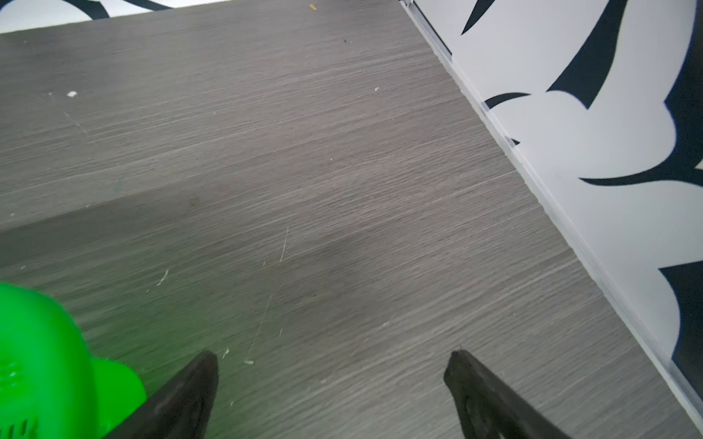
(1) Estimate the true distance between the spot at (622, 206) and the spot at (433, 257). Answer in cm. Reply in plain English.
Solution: The estimated distance from the spot at (433, 257) to the spot at (622, 206) is 18.5cm.
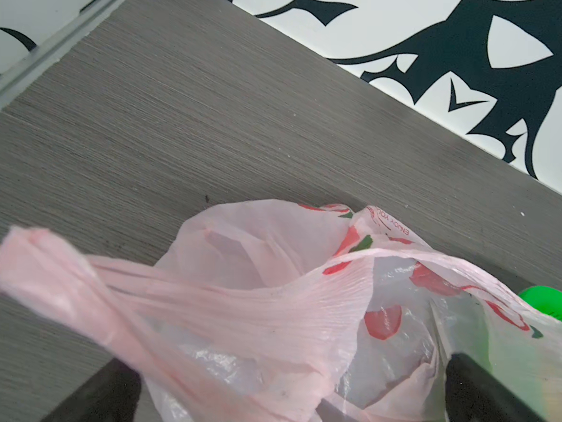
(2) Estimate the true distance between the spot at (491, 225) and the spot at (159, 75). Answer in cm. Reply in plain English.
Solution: The estimated distance from the spot at (159, 75) to the spot at (491, 225) is 54.3cm.
